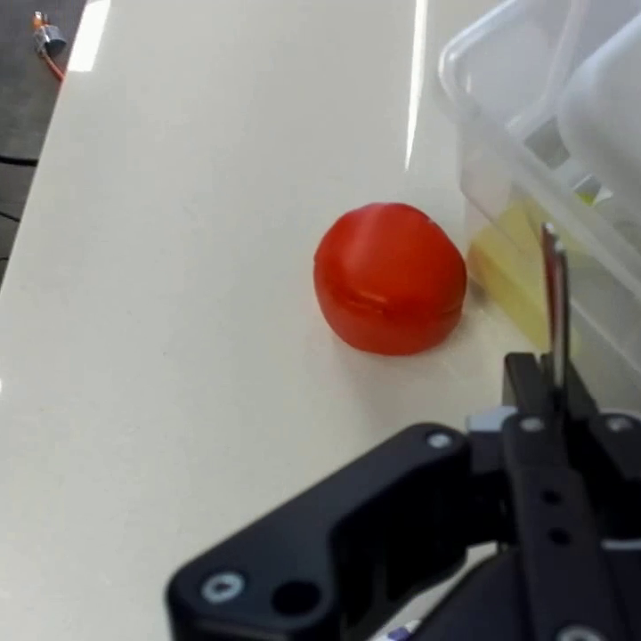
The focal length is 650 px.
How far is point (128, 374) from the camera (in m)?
0.251
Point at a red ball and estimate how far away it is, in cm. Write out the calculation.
Location: (389, 272)
Endpoints: (314, 279), (466, 279)
Span in pixels = 466 − 314 = 152 px
Real span ≈ 5.6 cm
Depth = focal length × real span / span in pixels = 650 × 5.6 / 152 = 23.9 cm
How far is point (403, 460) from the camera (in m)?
0.113
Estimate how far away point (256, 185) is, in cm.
28.8
